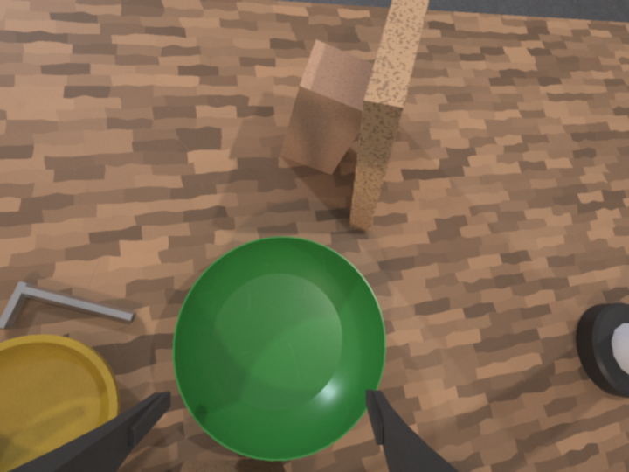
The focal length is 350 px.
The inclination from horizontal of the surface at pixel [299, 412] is 39°.
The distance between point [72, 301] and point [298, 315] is 16.6 cm.
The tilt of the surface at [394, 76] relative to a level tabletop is 16°.
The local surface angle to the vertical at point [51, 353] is 49°.
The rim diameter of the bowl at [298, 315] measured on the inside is 14.8 cm.
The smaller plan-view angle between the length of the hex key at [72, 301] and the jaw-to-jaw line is 15°.
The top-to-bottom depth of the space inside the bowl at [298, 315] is 3.6 cm.
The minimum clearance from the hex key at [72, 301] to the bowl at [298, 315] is 4.4 cm.
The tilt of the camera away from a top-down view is 20°.
